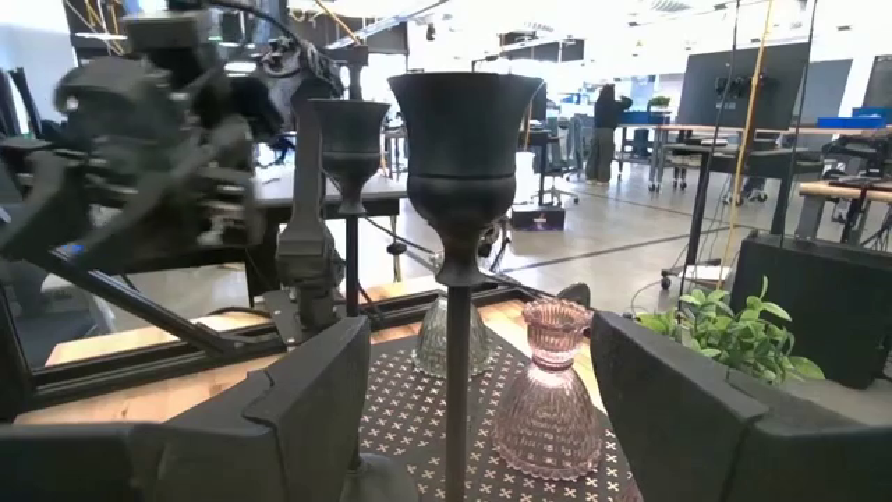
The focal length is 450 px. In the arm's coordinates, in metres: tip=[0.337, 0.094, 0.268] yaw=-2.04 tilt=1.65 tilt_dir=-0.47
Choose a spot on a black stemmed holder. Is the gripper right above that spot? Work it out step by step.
Black stemmed holder: at (463, 109)
Where the gripper would land: (483, 332)
Gap right in the image ≈ -0.005 m
Gap up in the image ≈ -0.009 m, after correcting for the viewing angle (in raw pixels, the point is above the landing spot)
Image right, in the arm's axes = (cos(yaw), sin(yaw)) = (cos(-2.04), sin(-2.04)) = (-0.452, -0.892)
Image up, in the arm's axes = (-sin(yaw), cos(yaw)) = (0.892, -0.452)
Move = gap right × image right + gap up × image up = -0.005 × (-0.452, -0.892) + (-0.009) × (0.892, -0.452) = (-0.006, 0.009) m
Target = tip + move = (0.337, 0.094) + (-0.006, 0.009) = (0.331, 0.103) m
Length of the move = √((-0.006)² + 0.009²) = 0.011 m
Lined up (within 0.02 m)? 0.011 < 0.02, so yes
